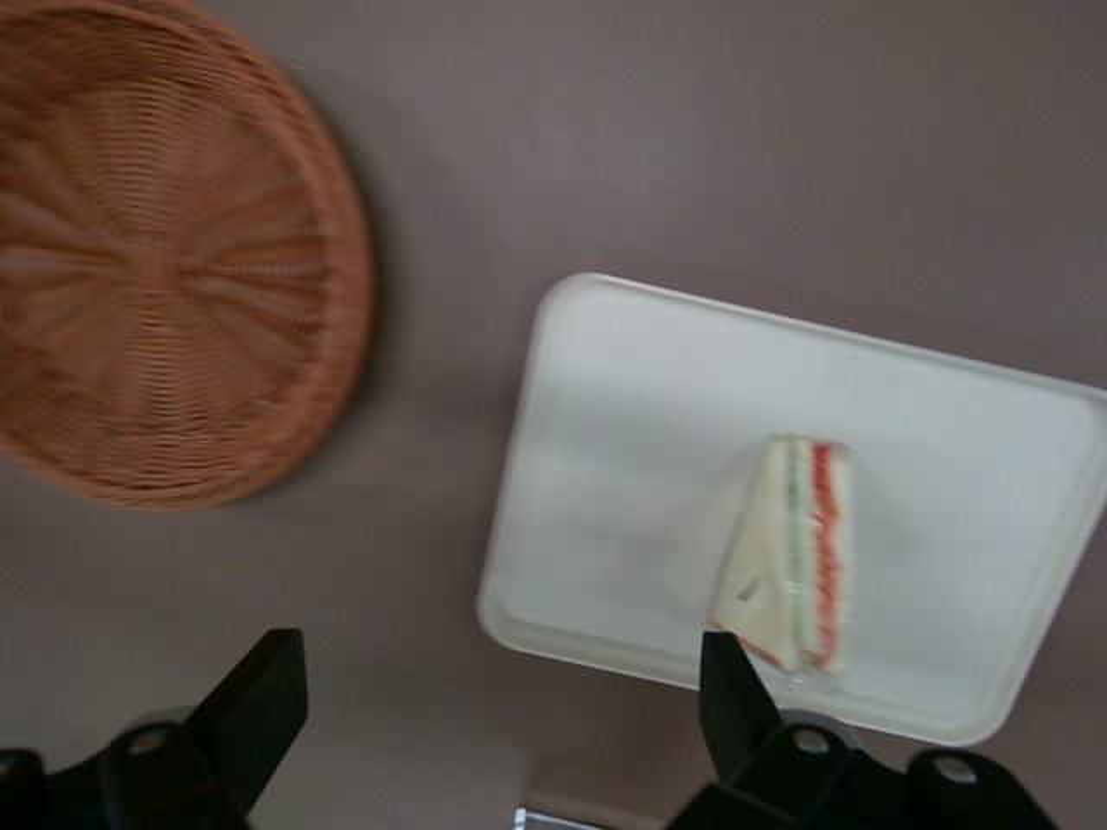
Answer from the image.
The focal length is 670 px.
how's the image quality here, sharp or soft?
Soft, slightly blurry
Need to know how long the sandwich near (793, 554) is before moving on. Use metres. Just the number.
0.152
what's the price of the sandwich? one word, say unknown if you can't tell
Unknown
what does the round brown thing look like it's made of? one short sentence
It looks like woven wicker or rattan.
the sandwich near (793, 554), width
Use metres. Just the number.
0.077
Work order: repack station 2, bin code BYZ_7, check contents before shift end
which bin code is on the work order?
Bin code BYZ_7
